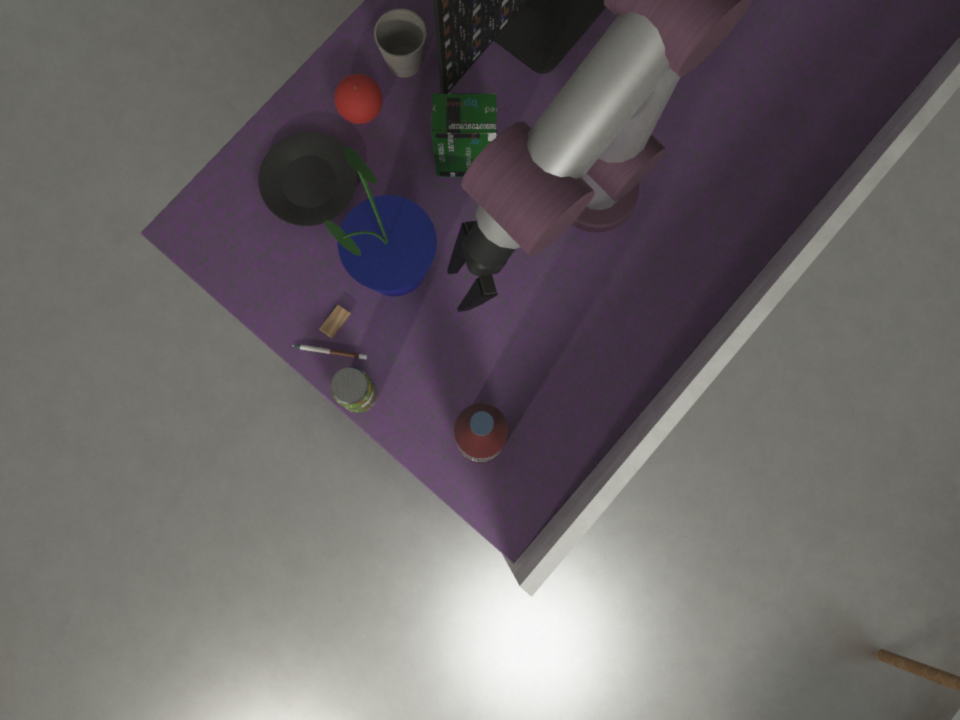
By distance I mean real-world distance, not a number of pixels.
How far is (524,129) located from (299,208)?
611 millimetres

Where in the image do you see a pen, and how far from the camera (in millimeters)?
(331, 351), 1477 millimeters

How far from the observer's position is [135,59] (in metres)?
2.374

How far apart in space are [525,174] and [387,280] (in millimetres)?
427

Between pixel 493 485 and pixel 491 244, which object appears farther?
pixel 493 485

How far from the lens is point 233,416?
223.3cm

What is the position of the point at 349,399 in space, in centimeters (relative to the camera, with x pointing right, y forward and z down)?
(-19.3, 135.7, 5.8)

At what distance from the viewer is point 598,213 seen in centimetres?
148.7

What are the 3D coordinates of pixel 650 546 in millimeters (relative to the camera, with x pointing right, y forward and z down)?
(408, 2191, 446)

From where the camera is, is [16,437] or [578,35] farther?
[16,437]

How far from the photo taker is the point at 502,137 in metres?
0.998

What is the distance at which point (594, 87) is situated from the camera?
962 millimetres

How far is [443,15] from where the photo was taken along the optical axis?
121.8 cm

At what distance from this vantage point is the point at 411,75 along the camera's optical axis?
61.26 inches

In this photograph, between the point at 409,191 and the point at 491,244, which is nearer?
the point at 491,244

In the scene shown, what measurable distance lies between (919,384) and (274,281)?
5.305ft

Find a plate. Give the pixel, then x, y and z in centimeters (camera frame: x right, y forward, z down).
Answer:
(307, 179), at (-28.7, 152.6, -30.1)

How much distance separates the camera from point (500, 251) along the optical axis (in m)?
1.118

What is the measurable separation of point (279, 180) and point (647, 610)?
1320 mm
